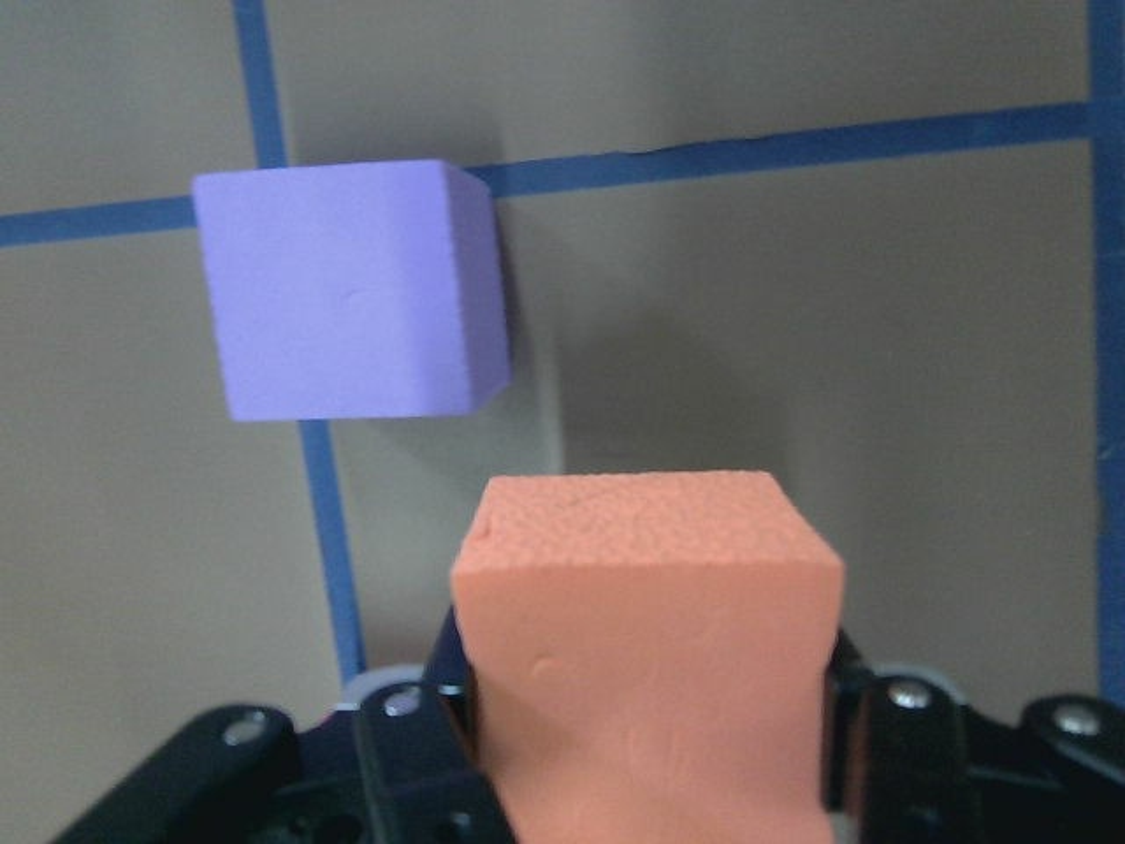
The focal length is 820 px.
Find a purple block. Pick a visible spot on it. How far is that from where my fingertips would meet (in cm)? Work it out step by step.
Where the fingertips would meet: at (636, 619), depth ≈ 15.9 cm
Purple block: at (354, 273), depth ≈ 19.1 cm
Forward = object depth − fingertip depth = 19.1 − 15.9 = 3.2 cm
Right of the fingertips ≈ -6.3 cm
Down from the fingertips ≈ -7.3 cm
Distance = √(forward² + right² + down²) = √(3.2² + (-6.3)² + (-7.3)²) = 10.2 cm
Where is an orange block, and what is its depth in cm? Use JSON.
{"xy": [651, 616], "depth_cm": 12.7}
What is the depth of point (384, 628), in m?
0.274
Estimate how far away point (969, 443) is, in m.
0.244
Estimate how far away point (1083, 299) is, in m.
0.233
